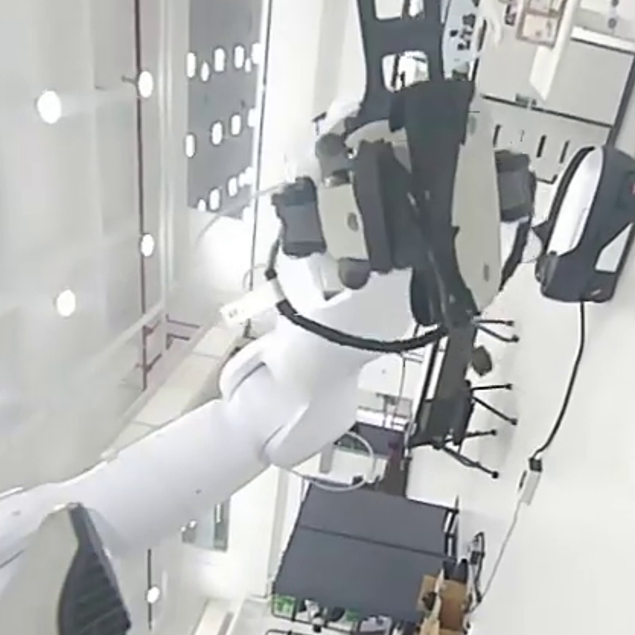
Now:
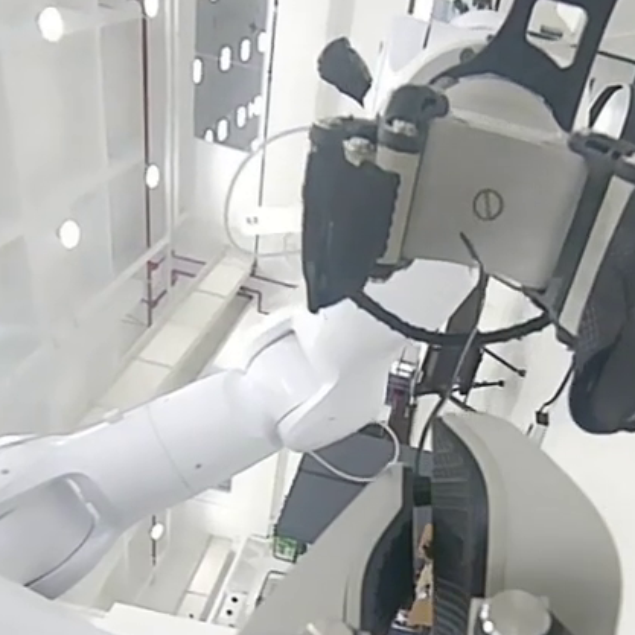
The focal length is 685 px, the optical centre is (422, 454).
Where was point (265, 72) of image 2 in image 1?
[255, 145]
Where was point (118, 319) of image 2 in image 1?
[113, 383]
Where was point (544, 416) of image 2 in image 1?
[537, 462]
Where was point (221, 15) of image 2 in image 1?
[212, 94]
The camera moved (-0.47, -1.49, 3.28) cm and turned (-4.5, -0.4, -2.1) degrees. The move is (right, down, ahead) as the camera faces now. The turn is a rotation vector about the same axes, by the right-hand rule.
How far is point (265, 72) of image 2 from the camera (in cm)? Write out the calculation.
Same point in image 1: (255, 145)
Lens distortion: small
Without the rotation = (255, 145) rotated by (4.5, 0.4, 2.1) degrees = (266, 72)
Shift in x = 266 - 265 = 1 px, too small to triangulate
Depth by eye: about 694.1 cm
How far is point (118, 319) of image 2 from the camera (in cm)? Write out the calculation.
Same point in image 1: (113, 383)
Lens distortion: small
Without the rotation = (113, 383) rotated by (4.5, 0.4, 2.1) degrees = (119, 317)
Shift in y = 317 - 319 = -2 px, too small to triangulate
Depth by eye: about 682.9 cm
